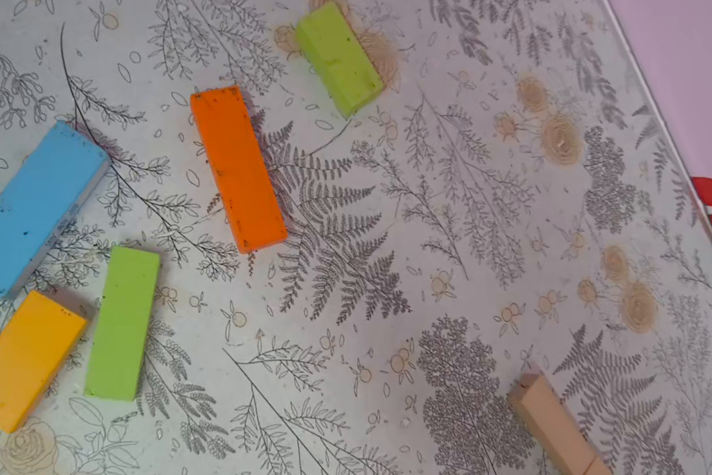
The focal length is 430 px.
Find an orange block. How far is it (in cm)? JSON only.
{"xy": [237, 169], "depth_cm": 25.6}
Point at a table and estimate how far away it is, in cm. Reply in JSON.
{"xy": [327, 382], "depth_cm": 27.7}
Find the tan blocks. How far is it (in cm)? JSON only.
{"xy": [559, 430], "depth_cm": 31.4}
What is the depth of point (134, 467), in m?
0.238
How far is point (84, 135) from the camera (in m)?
0.244
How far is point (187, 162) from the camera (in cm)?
26.1
